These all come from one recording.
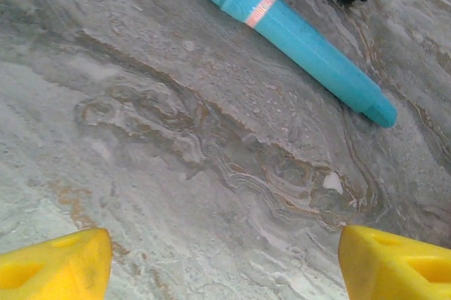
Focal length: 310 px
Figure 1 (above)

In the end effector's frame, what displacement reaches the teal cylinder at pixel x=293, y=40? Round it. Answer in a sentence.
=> Relative to the jaws and in their own frame, the teal cylinder at pixel x=293, y=40 is 2 inches right, 1 inch up and 8 inches forward.
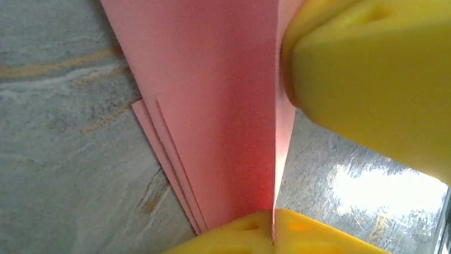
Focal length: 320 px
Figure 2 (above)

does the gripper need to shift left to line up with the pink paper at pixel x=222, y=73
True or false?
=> true
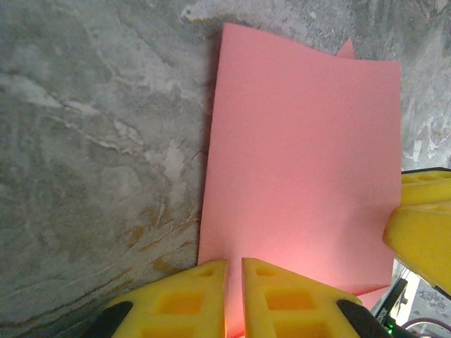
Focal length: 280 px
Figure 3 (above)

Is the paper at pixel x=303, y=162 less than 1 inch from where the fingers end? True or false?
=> false
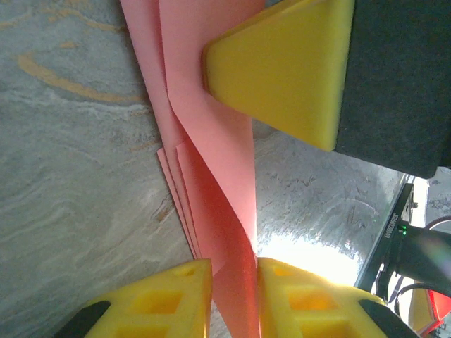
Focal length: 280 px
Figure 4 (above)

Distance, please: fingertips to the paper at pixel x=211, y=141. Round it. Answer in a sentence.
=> Distance from the claw tips to the paper at pixel x=211, y=141 is estimated at 2 inches.
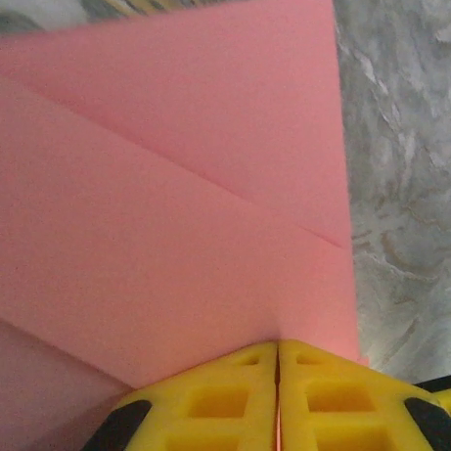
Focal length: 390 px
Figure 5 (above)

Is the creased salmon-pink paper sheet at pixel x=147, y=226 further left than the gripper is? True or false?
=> true
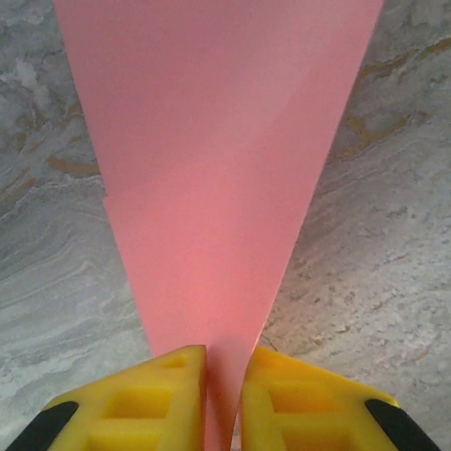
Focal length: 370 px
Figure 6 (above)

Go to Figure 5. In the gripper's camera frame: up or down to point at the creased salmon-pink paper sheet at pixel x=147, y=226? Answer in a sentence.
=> Per the wrist feed, pointing the jaws at the creased salmon-pink paper sheet at pixel x=147, y=226 needs a move up.
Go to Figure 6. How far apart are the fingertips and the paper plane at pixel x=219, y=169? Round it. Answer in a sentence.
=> Measured from the fingertips, the paper plane at pixel x=219, y=169 is 2 inches away.
